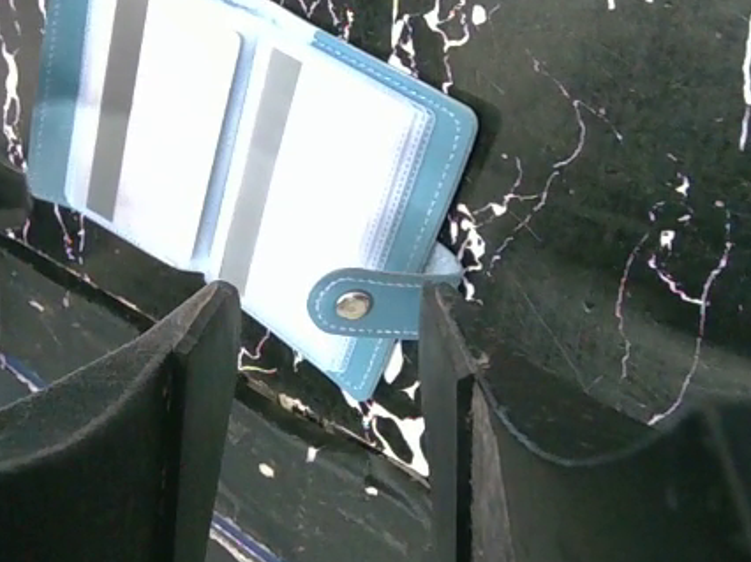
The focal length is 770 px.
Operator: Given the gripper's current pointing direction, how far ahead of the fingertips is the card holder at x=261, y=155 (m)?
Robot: 0.083 m in the pointing direction.
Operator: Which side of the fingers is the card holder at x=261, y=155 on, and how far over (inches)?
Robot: 0.9 in left, more or less.
